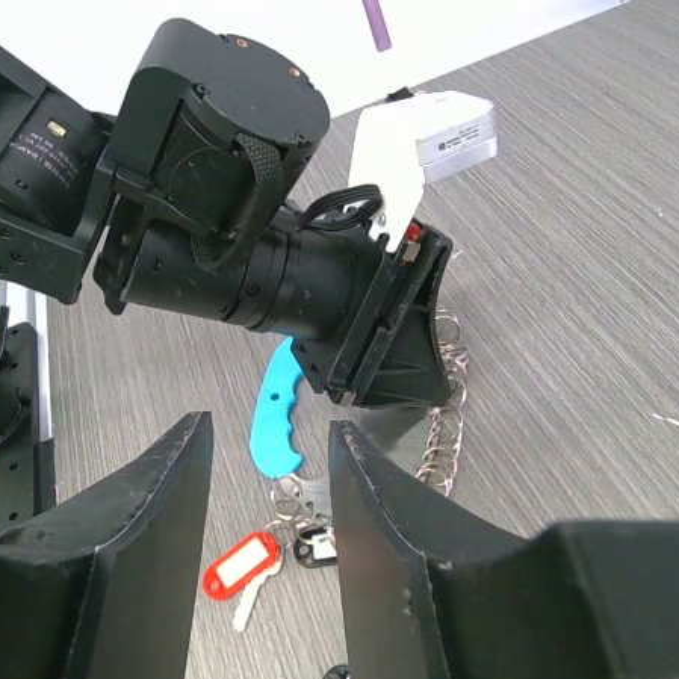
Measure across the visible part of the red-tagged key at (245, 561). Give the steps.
True size ≈ 4.9 cm
Endpoints: (205, 592), (275, 539)
Size in pixels = √((275 − 205)² + (592 − 539)²) = 88 px
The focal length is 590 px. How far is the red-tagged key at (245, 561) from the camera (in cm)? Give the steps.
Depth = focal length × true size ÷ size in pixels = 590 × 4.9 ÷ 88 = 32.9 cm
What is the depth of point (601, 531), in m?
0.035
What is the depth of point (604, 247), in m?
0.417
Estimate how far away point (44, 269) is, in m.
0.239
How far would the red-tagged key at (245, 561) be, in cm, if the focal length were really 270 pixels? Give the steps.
Depth = focal length × true size ÷ size in pixels = 270 × 4.9 ÷ 88 = 15.0 cm
